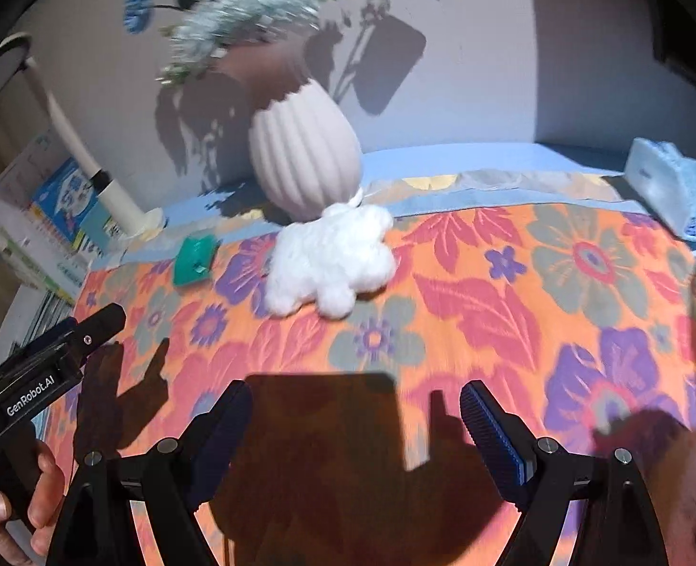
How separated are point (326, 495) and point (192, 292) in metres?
0.214

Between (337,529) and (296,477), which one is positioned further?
(296,477)

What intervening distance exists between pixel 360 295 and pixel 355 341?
1.30 inches

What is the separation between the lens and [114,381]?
0.214 meters

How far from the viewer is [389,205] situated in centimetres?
24.4

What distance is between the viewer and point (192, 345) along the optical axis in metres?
0.212

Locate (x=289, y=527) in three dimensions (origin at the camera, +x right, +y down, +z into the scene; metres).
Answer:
(-0.032, 0.127, 0.113)

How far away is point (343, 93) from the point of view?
28.2cm

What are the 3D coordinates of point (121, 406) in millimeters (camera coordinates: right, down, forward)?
(-209, 107, 193)

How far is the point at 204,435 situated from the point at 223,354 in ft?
0.437

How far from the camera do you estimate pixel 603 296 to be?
138mm

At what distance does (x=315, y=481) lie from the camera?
128 mm

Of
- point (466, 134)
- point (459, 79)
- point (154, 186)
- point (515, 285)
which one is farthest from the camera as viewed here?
point (154, 186)

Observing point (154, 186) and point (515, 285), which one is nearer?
point (515, 285)

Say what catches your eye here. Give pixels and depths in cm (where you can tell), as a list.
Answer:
- green packet (194, 260): 24.2 cm
- ribbed pale vase (304, 157): 20.2 cm
- plush (332, 264): 17.5 cm
- tissue pack (676, 190)

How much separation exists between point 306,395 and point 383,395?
1.79 inches

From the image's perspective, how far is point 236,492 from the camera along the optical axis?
0.431 ft

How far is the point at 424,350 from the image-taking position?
0.520 ft
